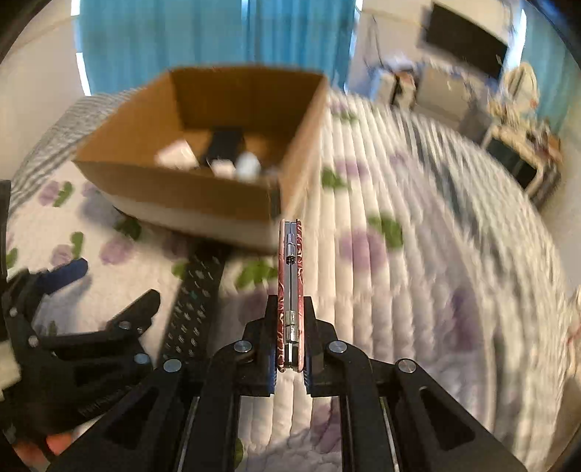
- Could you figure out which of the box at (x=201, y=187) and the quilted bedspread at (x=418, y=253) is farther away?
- The quilted bedspread is further away.
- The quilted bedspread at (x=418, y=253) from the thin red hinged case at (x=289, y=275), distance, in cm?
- It's about 13 cm.
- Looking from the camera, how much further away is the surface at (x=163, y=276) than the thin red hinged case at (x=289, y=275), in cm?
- Close to 11 cm.
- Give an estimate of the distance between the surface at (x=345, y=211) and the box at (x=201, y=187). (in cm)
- Estimated: 14 cm.
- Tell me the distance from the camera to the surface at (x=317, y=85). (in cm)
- Approximately 22 cm.
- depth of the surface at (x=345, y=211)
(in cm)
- Looks like 22 cm.
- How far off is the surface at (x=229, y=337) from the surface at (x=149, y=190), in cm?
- Close to 13 cm.
